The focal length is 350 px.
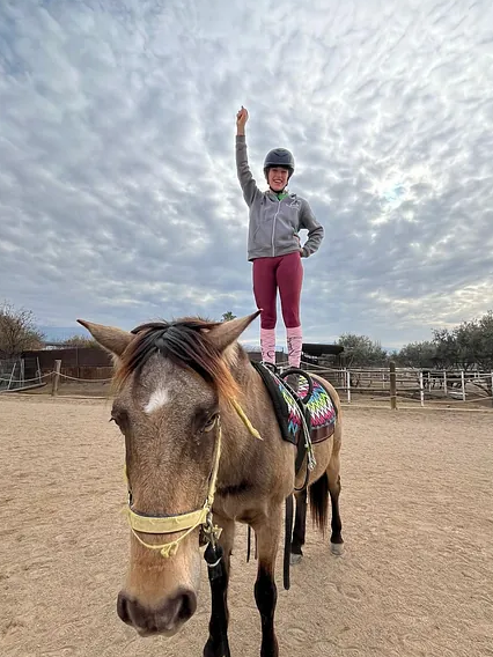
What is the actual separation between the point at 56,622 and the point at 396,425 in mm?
10350

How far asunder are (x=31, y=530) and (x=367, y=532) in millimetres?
3765

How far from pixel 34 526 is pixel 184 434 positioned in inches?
158

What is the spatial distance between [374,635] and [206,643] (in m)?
1.17

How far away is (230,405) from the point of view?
1.58 meters

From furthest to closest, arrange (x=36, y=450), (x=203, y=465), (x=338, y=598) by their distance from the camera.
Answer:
(x=36, y=450)
(x=338, y=598)
(x=203, y=465)

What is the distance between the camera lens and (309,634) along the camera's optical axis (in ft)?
7.83

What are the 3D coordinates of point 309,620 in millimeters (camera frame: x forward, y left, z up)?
(2526, -466, -2158)

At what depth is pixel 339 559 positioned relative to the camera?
11.1 feet

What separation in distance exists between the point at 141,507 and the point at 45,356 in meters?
29.6

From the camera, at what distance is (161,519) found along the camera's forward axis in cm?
110

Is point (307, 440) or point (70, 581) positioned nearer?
point (307, 440)

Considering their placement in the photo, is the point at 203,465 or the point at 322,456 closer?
the point at 203,465

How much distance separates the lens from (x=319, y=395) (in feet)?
10.2

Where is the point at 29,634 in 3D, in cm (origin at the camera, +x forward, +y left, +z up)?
(237, 149, -210)

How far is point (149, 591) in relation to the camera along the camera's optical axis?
1.06m

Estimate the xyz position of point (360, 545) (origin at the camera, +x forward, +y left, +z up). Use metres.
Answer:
(3.63, -1.21, -2.29)

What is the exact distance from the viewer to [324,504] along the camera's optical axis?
11.5 ft

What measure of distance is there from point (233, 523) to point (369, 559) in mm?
2183

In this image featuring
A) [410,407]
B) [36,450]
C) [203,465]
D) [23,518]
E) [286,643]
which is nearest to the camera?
[203,465]

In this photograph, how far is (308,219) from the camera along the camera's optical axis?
342 cm

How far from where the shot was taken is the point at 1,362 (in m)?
24.2

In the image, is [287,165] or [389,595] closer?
[389,595]
